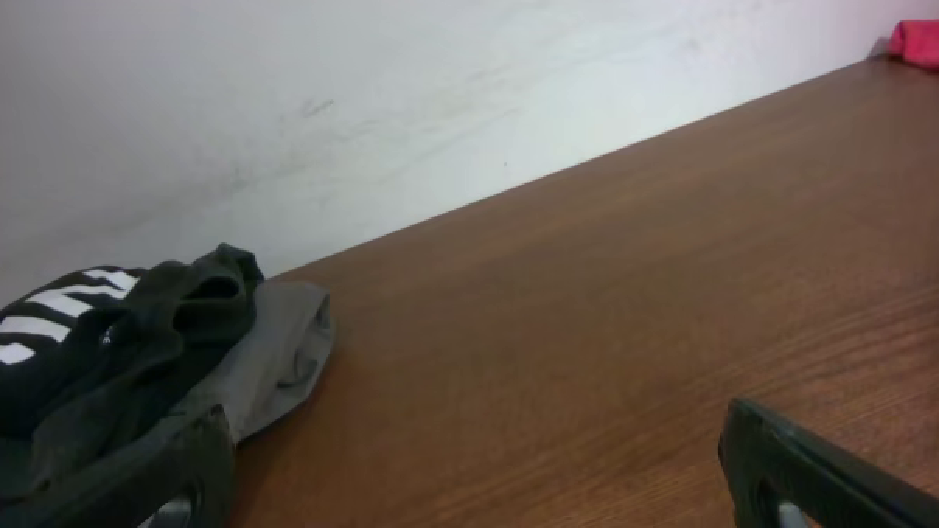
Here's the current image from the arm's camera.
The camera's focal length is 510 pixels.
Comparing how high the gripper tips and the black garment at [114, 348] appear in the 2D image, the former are lower.
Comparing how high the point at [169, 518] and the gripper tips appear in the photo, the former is lower.
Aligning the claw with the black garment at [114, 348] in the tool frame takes 0.227 m to the left and 0.119 m down.
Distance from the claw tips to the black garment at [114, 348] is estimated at 0.313 m.
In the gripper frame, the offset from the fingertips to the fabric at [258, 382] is 0.154 m to the left, 0.165 m down and 0.202 m forward.
